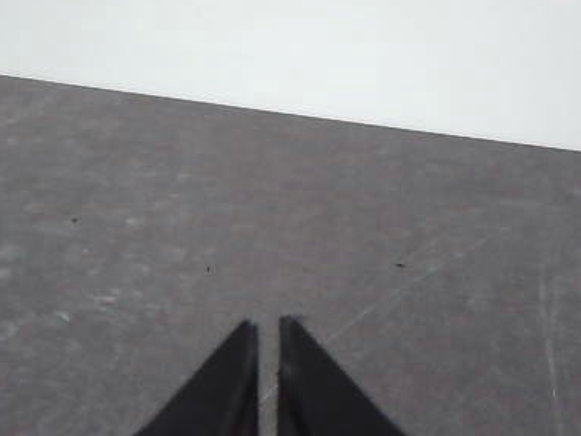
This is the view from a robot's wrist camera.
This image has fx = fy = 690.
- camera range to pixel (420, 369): 38.2 centimeters
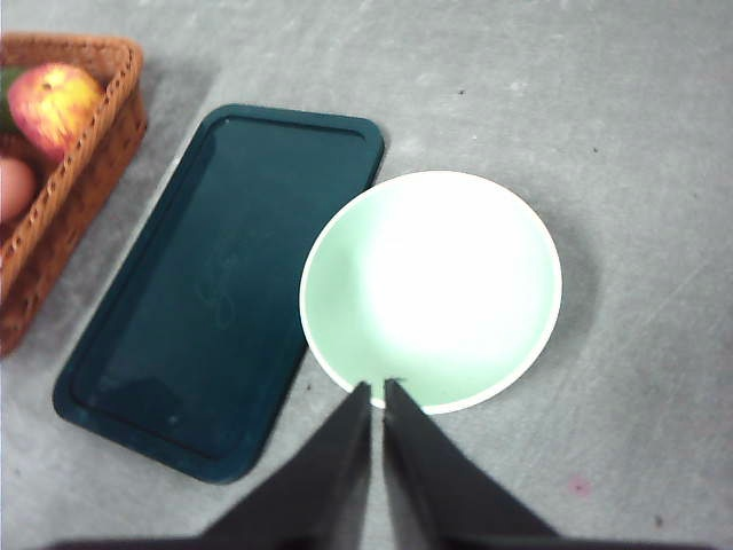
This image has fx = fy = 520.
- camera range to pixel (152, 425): 33.0 centimeters
